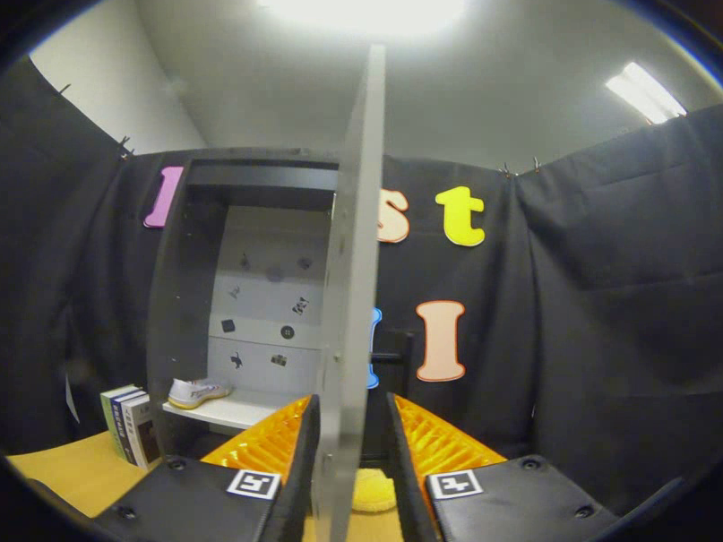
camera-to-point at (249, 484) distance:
53 millimeters
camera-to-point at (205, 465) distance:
58 millimeters
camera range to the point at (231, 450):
75 millimeters
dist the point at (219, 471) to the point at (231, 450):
20 millimeters
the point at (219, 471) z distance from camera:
56 millimeters
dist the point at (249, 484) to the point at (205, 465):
17 millimeters
